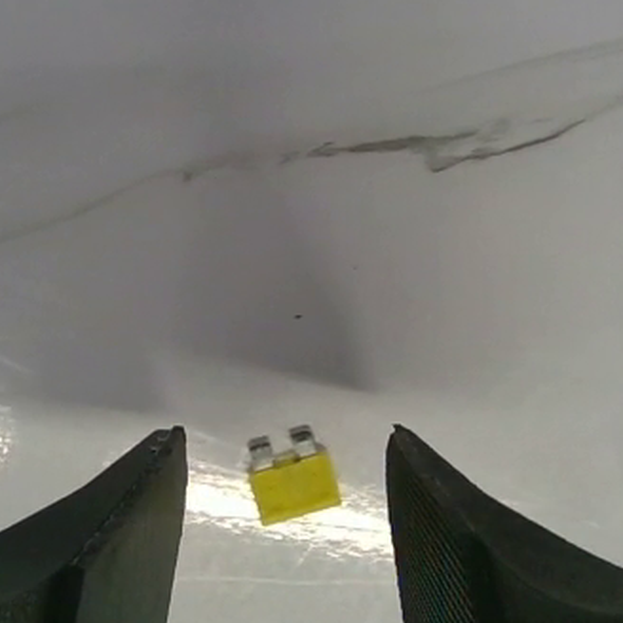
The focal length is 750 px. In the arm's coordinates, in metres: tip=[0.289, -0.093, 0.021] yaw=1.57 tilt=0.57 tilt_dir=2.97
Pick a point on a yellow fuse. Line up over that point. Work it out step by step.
Yellow fuse: pixel (291, 479)
Going straight down, the gripper lands at: (249, 410)
Offset right in the picture ~ 0.010 m
Offset up in the picture ~ -0.017 m
Picture right, in the arm's axes = (cos(yaw), sin(yaw)) = (cos(1.57), sin(1.57)) = (0.001, 1.000)
Picture up, in the arm's axes = (-sin(yaw), cos(yaw)) = (-1.000, 0.001)
Move = offset right * picture right + offset up * picture up = 0.010 * (0.001, 1.000) + (-0.017) * (-1.000, 0.001) = (0.017, 0.010) m
New position = tip + move = (0.289, -0.093) + (0.017, 0.010) = (0.306, -0.083) m
Length of the move = sqrt(0.017**2 + 0.010**2) = 0.01972 m
Lined up already (within 0.02 m)? 0.01972 < 0.02, so yes
